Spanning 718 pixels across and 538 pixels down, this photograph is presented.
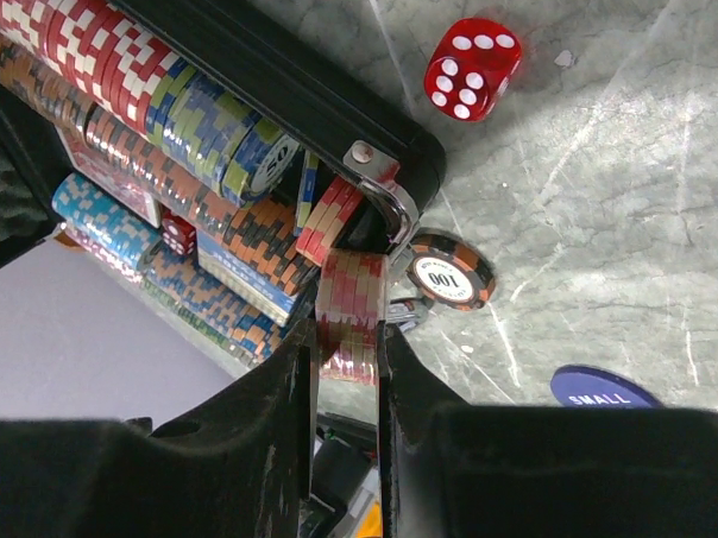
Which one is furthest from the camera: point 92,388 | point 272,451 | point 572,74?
point 92,388

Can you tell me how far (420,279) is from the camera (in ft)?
0.737

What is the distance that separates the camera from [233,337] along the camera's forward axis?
1.082 ft

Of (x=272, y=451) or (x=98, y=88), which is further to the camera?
(x=98, y=88)

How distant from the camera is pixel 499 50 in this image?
4.62 inches

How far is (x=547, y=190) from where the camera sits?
6.02 inches

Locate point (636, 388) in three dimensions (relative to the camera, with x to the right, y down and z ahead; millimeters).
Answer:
(112, 48, 204)

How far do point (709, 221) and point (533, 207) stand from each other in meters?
0.048

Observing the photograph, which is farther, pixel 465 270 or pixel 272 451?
pixel 465 270

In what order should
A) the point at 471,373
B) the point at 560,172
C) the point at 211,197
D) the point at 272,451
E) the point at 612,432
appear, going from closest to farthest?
1. the point at 612,432
2. the point at 272,451
3. the point at 560,172
4. the point at 211,197
5. the point at 471,373

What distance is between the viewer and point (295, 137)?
14.1 cm

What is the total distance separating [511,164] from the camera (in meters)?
0.154

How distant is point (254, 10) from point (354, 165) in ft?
0.195

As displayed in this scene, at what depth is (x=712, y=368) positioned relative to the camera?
0.171 m

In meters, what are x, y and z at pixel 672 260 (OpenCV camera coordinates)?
(0.091, -0.002, 0.146)

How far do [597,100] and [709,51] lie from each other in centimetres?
2.5

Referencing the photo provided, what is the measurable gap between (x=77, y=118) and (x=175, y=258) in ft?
0.452

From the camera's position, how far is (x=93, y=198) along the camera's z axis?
32.4cm

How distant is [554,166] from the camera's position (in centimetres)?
14.5

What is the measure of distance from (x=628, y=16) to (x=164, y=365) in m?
0.764

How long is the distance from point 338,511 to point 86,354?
415mm

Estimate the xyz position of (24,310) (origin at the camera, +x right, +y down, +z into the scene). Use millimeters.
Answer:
(-435, 54, 676)

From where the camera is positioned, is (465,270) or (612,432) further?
(465,270)
